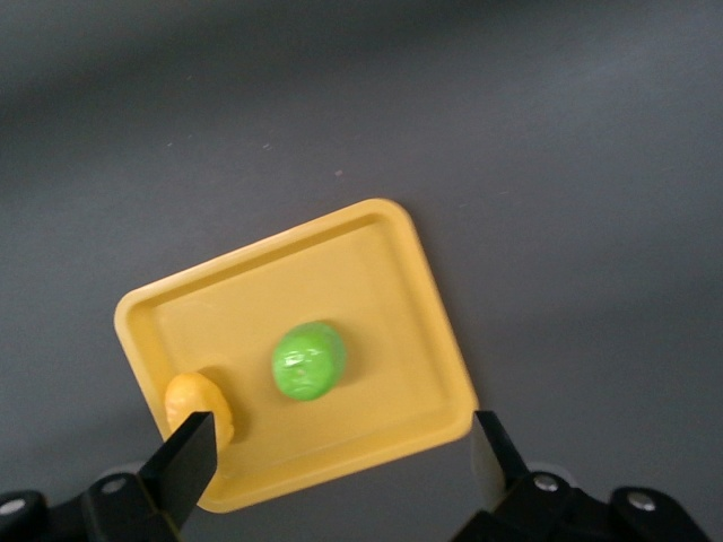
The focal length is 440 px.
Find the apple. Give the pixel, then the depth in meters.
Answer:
[308, 361], 0.404 meters

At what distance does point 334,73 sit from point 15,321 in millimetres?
439

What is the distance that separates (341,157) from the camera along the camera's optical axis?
44.4cm

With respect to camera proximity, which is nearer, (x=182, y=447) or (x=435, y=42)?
(x=182, y=447)

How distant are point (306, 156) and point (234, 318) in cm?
18.7

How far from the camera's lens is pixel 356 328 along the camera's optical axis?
46.1 centimetres

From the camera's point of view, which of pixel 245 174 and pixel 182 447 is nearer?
pixel 182 447

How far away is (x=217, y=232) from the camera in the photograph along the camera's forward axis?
1.501 ft

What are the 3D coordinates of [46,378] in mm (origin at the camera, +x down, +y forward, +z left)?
(119, 484, 355)

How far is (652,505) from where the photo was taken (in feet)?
0.303

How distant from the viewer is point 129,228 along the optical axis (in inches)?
18.18

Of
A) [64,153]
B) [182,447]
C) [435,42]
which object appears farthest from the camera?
[64,153]

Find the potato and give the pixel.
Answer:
(198, 408)

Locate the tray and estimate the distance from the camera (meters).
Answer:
(373,283), 0.455 meters

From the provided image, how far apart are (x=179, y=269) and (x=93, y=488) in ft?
1.268

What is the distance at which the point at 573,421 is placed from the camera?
462 millimetres

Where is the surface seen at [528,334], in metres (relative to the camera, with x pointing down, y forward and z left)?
(0.065, 0.454, -0.171)

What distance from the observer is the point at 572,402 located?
0.460m

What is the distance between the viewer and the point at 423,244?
0.449 m

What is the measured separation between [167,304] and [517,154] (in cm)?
39.7
